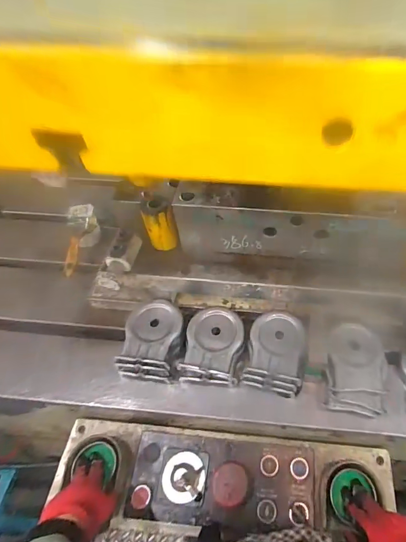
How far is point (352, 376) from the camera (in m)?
0.58
